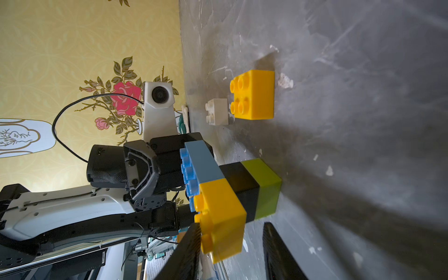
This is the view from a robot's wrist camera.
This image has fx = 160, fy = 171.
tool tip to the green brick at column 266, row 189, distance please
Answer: ~35 millimetres.
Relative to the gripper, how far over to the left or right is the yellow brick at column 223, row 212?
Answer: Left: 4 millimetres.
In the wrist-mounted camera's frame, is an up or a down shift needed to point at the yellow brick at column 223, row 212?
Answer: Up.
